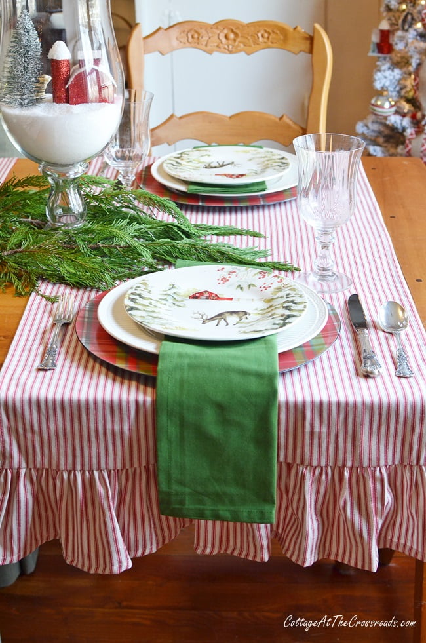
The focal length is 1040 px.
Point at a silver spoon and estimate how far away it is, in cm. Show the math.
Pixel: (396, 327)
Opposite edges: (389, 301), (406, 377)
Span in the image = √((406 − 389)² + (377 − 301)²) = 78 px
Physical span ≈ 9.4 cm
Distance from the camera = focal length × physical span / span in the image = 1040 × 9.4 / 78 = 125.3 cm
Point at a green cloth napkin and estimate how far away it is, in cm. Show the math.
Pixel: (217, 429)
Opposite edges: (195, 264), (219, 518)
Span in the image = √((219 − 195)² + (518 − 264)²) = 255 px
Physical span ≈ 28.2 cm
Distance from the camera = focal length × physical span / span in the image = 1040 × 28.2 / 255 = 115.0 cm
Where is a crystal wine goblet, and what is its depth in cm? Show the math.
Pixel: (327, 198)
Opposite edges: (324, 291), (328, 134)
Span in the image = √((328 − 324)² + (291 − 134)²) = 157 px
Physical span ≈ 20.7 cm
Distance from the camera = focal length × physical span / span in the image = 1040 × 20.7 / 157 = 137.1 cm
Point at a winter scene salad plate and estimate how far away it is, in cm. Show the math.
Pixel: (215, 303)
Opposite edges: (124, 301), (306, 303)
Span in the image = √((306 − 124)² + (303 − 301)²) = 182 px
Physical span ≈ 22.1 cm
Distance from the camera = focal length × physical span / span in the image = 1040 × 22.1 / 182 = 126.3 cm
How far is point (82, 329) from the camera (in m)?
1.25
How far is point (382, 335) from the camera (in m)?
1.26
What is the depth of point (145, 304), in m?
1.25
